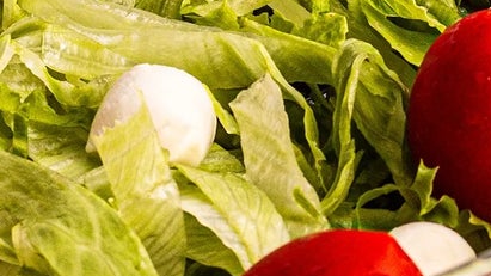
- The mozzarella ball at <164, 109> — depth in inches?
- 13.3 inches.
